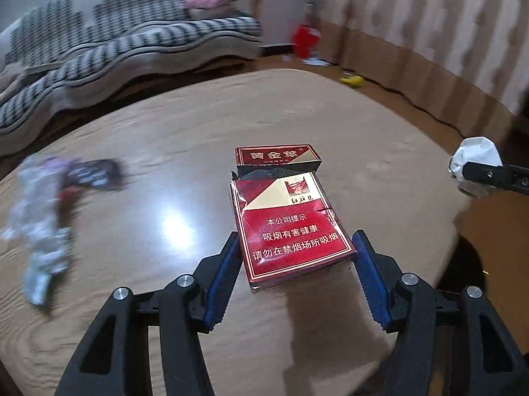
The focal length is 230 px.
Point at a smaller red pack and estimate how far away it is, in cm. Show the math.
Pixel: (299, 158)
Opposite edges: (236, 162), (318, 156)
Apparent span = √((318 - 236)² + (162 - 156)²) = 82 px
Actual span ≈ 5.4 cm
Depth = focal length · actual span / apparent span = 230 · 5.4 / 82 = 15.1 cm
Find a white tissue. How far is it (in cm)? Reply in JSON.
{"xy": [479, 150], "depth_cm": 18.8}
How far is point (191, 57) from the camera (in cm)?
84.6
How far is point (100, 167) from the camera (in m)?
0.238
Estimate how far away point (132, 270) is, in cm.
16.1
